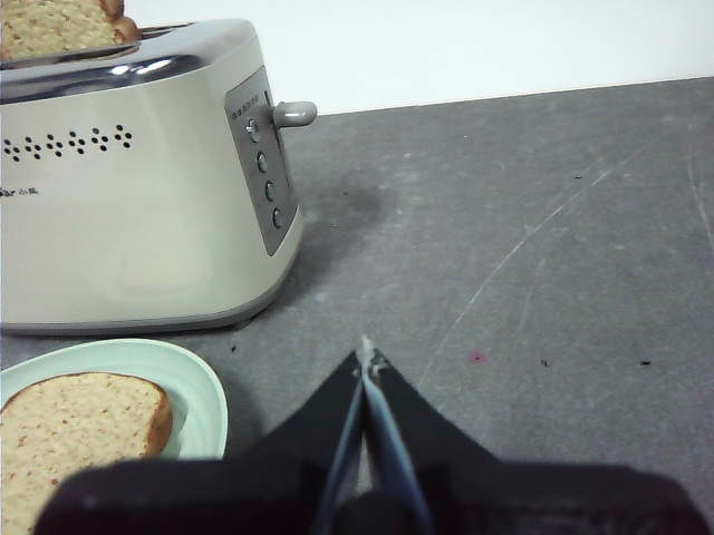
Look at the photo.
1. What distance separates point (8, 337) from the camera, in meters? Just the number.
0.382
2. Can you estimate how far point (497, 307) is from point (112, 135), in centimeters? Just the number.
25.2
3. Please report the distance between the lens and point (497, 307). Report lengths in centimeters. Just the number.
33.6
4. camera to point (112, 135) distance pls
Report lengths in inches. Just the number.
10.6
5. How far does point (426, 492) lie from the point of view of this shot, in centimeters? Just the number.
6.9
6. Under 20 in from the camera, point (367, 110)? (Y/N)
N.
